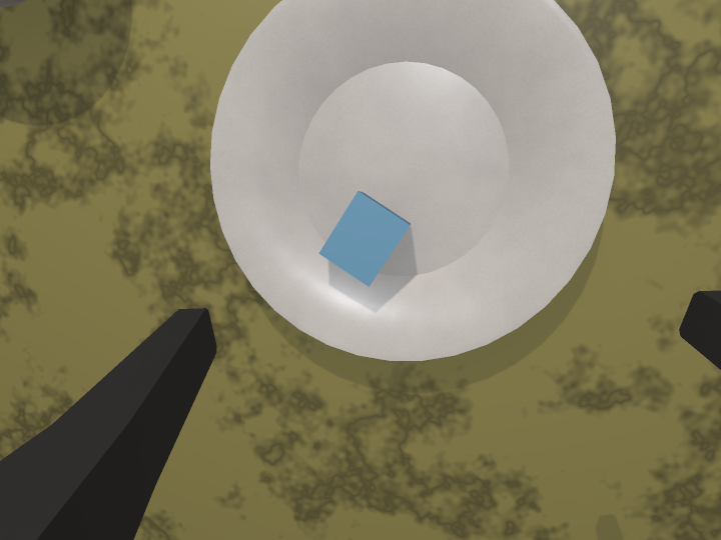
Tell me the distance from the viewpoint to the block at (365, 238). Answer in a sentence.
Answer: The z-distance from the camera to the block at (365, 238) is 16.2 cm.
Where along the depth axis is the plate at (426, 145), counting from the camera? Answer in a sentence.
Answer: The photo places the plate at (426, 145) at a depth of 17.1 cm.
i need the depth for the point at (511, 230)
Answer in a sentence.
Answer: The depth of the point at (511, 230) is 16.8 cm.
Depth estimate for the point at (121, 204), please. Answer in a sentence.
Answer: The point at (121, 204) is at a depth of 19.9 cm.
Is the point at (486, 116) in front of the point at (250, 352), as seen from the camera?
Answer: yes
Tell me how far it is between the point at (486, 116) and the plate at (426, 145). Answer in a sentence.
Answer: Going straight from the point at (486, 116) to the plate at (426, 145) covers 2.7 cm.
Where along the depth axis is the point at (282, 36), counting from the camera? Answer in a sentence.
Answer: From the viewpoint of this photo, the point at (282, 36) is 16.1 cm away.
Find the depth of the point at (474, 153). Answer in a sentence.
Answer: The z-distance from the camera to the point at (474, 153) is 16.8 cm.
